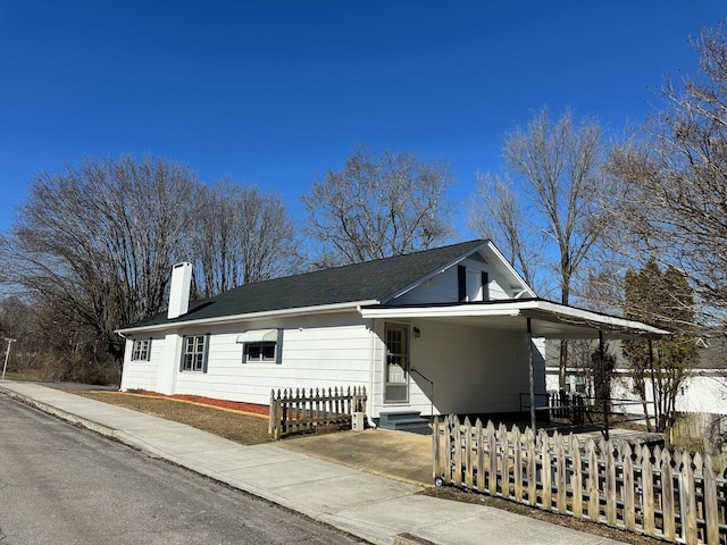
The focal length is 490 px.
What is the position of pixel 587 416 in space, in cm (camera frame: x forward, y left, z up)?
(1633, -743, -476)

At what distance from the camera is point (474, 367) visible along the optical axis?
14633 mm

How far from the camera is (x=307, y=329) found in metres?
13.7

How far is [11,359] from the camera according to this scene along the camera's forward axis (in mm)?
34281

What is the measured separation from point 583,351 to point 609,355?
17.8 ft

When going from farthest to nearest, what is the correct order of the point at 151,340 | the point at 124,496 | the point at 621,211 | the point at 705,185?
the point at 151,340 > the point at 621,211 > the point at 705,185 > the point at 124,496

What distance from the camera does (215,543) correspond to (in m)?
4.47

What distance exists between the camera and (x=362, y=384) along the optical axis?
469 inches

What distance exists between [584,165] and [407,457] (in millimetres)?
17271

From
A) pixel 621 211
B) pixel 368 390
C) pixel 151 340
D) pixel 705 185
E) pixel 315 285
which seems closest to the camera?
pixel 705 185

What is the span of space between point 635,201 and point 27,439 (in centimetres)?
1146

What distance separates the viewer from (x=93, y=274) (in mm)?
31344

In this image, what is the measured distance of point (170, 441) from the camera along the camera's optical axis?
9.50m

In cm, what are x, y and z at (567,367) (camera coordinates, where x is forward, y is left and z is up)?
(2709, -1121, -521)

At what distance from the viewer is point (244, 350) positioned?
15977 mm

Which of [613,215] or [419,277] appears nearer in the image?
[613,215]

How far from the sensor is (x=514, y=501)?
5996mm

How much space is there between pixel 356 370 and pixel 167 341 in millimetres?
11621

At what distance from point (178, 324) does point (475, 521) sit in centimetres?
1646

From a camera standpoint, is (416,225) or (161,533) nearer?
(161,533)

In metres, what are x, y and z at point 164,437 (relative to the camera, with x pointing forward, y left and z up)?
(9.80, 3.97, -3.29)

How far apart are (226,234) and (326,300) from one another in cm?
2727

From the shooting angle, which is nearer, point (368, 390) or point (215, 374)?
point (368, 390)
